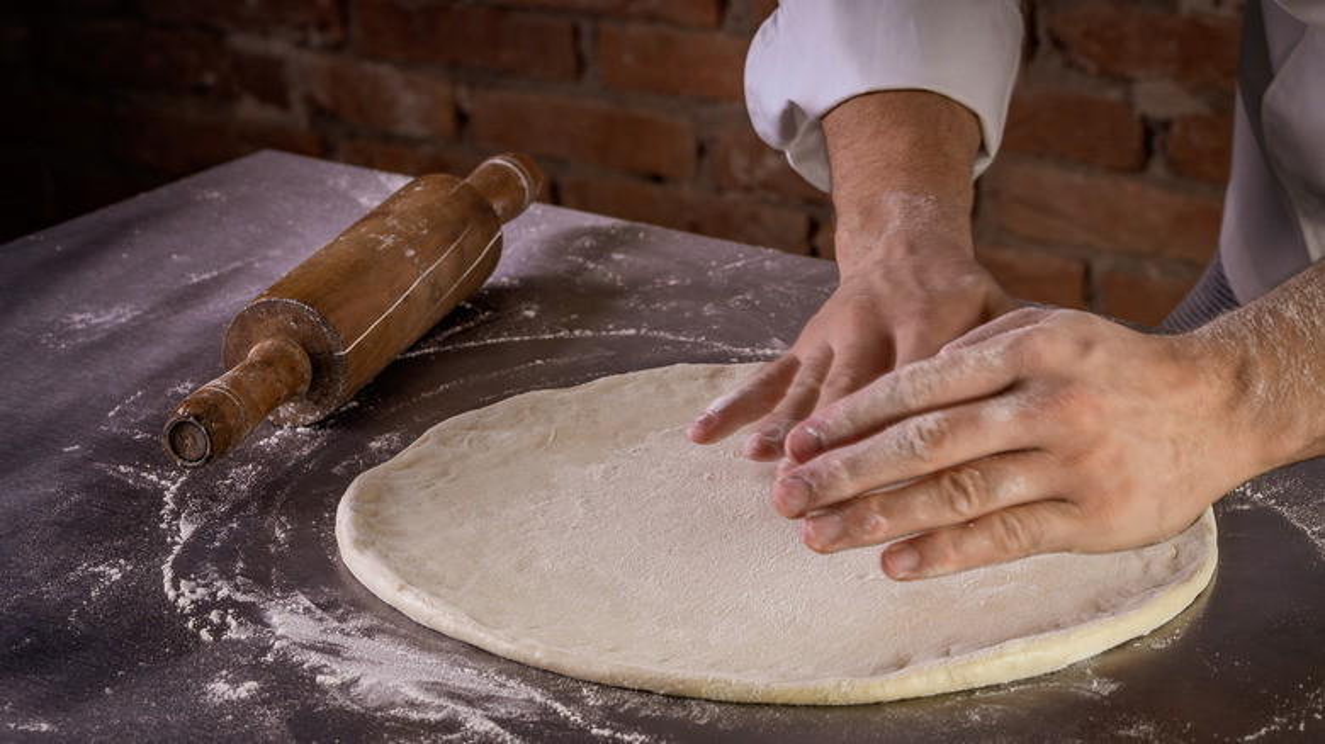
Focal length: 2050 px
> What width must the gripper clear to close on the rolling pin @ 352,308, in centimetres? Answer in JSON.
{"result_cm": 6.2}
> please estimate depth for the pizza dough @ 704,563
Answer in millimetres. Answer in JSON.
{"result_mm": 839}
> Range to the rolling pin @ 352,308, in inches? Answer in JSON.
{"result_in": 37.7}
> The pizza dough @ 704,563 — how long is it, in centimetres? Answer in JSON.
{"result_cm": 34.2}
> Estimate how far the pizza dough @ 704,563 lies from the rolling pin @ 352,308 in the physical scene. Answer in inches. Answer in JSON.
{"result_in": 9.0}
